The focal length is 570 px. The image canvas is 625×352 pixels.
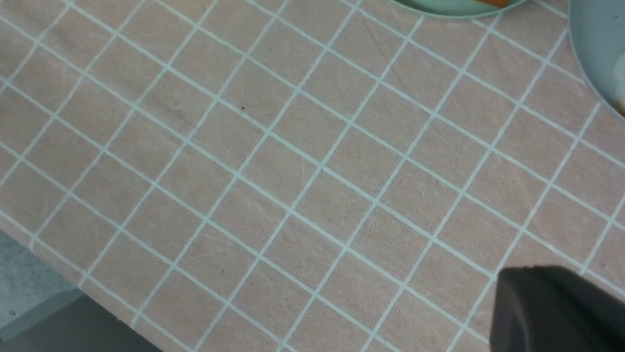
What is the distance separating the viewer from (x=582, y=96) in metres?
0.437

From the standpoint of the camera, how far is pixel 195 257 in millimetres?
417

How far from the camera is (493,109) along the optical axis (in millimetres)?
436

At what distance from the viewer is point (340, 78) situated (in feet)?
1.450

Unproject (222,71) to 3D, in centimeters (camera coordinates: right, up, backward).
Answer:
(-7.1, 8.2, -44.4)

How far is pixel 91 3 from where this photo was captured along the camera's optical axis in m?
0.457

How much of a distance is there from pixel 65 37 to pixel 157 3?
3.09 inches

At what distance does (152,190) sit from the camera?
1.402 feet

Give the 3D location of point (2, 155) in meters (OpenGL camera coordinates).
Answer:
(-0.240, 0.016, -0.436)

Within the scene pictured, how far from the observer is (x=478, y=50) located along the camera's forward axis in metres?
0.446

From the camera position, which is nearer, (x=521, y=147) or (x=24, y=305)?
(x=521, y=147)

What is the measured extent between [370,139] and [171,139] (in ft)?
0.500

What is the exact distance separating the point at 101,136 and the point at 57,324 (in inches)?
14.20

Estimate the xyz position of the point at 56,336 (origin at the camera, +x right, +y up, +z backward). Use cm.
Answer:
(-29.6, -18.6, -65.5)

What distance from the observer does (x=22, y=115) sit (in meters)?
0.441

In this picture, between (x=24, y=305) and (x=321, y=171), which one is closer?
(x=321, y=171)

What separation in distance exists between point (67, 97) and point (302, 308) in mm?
245

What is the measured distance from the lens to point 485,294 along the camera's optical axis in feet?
1.343

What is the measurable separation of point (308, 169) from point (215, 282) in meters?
0.108

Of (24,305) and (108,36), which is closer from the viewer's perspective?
(108,36)

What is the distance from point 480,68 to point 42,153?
34.4 centimetres
